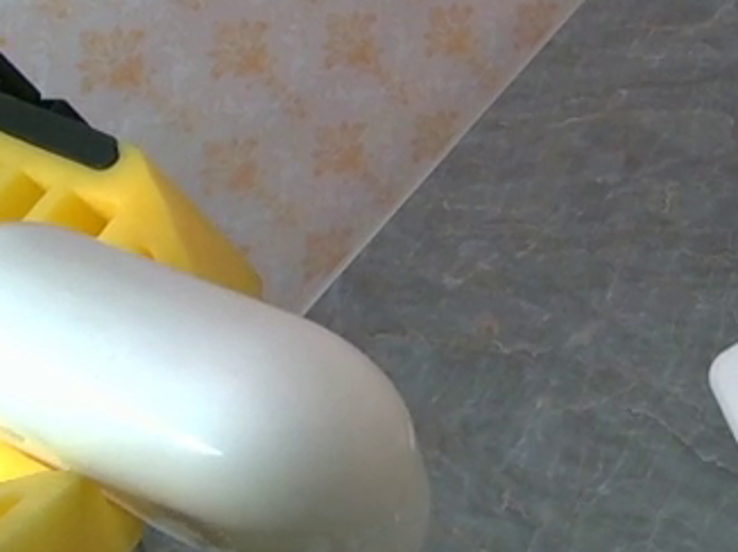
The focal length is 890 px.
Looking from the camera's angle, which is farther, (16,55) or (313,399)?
(16,55)

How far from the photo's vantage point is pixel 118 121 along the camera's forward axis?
683 mm

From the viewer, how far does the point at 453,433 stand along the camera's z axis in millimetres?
534

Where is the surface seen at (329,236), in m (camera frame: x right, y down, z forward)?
(-0.033, -0.036, 0.792)

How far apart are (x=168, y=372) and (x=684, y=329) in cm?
41.8

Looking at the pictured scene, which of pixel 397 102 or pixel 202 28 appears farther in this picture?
pixel 397 102

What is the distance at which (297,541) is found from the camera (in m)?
0.090

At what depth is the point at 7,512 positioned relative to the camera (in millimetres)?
86

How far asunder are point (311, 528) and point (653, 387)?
1.310ft

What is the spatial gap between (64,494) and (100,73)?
624mm

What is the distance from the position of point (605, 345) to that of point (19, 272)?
0.430 m

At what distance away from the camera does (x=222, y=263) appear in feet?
0.432

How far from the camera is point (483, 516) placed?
1.588 ft

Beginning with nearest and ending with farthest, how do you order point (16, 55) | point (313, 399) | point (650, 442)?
point (313, 399)
point (650, 442)
point (16, 55)

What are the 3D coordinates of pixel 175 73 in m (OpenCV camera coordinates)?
(-0.147, -0.156, 0.687)

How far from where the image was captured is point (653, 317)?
1.579ft

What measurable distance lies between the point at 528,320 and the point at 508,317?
17mm

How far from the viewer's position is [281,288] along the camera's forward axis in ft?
2.595

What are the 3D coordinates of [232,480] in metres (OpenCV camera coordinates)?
(-0.012, 0.019, 0.087)

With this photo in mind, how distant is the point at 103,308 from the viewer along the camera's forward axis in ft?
0.318

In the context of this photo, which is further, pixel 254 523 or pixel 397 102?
pixel 397 102

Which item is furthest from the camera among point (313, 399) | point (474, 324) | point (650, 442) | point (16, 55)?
point (16, 55)

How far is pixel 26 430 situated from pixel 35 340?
10 millimetres
